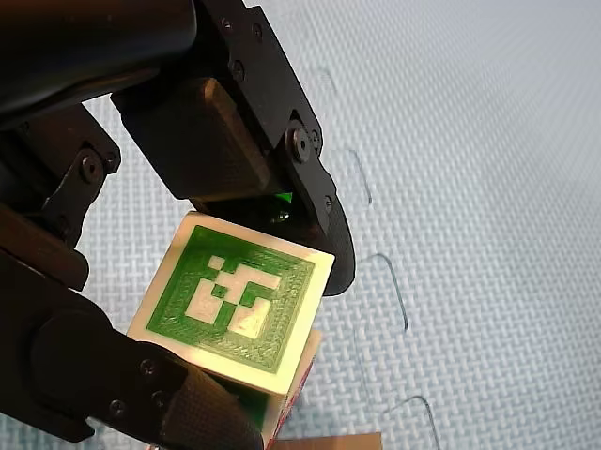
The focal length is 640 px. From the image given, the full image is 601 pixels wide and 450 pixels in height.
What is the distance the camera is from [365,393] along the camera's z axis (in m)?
0.197

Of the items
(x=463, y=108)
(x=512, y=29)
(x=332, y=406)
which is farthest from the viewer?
(x=512, y=29)

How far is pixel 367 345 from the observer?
0.208 metres

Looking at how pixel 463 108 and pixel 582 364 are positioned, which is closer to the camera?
pixel 582 364

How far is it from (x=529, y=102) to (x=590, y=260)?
0.395 feet

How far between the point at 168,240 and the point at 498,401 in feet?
0.426

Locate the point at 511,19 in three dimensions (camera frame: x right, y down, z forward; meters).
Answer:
(0.194, -0.180, 0.408)

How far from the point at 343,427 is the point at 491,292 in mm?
87

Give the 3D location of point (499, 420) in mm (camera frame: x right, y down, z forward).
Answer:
(83, 56, 195)

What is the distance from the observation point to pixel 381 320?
215 millimetres

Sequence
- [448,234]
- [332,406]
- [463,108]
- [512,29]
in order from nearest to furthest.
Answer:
[332,406], [448,234], [463,108], [512,29]

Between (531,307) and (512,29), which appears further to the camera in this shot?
(512,29)

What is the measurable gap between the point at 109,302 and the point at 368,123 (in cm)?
15.0

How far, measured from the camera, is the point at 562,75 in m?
0.366

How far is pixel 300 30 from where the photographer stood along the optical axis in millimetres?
331

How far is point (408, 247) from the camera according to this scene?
239 mm

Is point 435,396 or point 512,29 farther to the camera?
point 512,29

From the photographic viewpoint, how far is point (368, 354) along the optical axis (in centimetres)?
20.6

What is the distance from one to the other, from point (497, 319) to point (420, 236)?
4.6 cm

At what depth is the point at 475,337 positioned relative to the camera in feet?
0.708

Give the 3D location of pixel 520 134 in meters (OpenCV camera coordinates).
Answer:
(0.141, -0.065, 0.304)

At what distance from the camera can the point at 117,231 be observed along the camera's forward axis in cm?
22.3

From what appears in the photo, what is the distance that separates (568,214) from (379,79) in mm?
120
